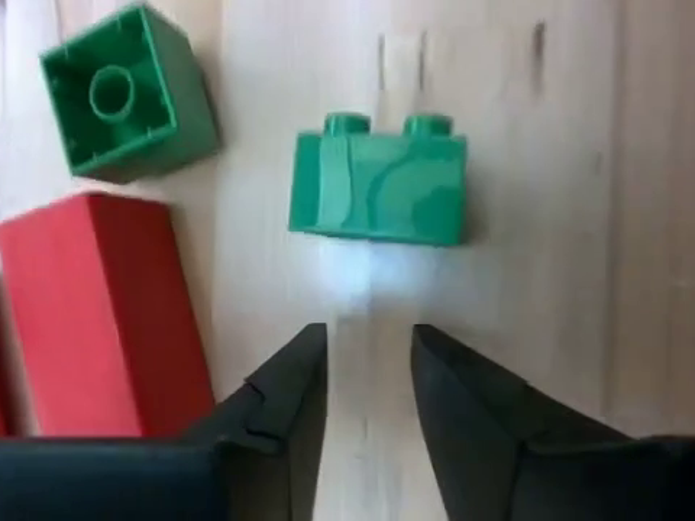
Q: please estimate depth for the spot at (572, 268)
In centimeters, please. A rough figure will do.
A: 11
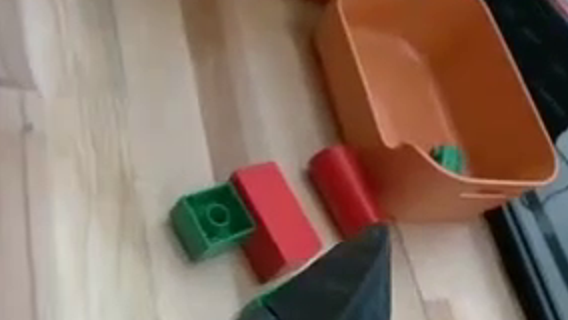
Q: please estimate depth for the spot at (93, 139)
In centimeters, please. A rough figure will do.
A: 38
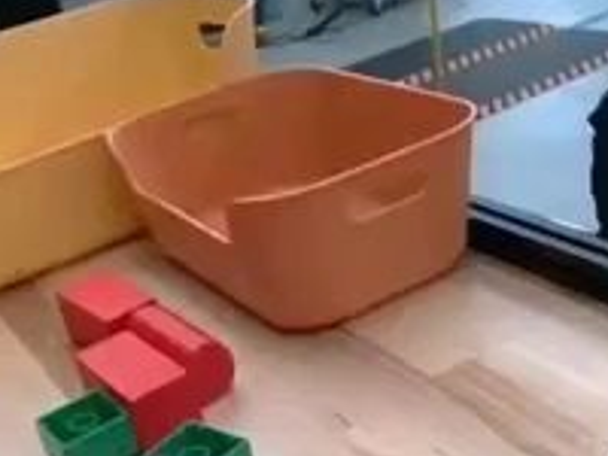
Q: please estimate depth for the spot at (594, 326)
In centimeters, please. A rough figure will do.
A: 45
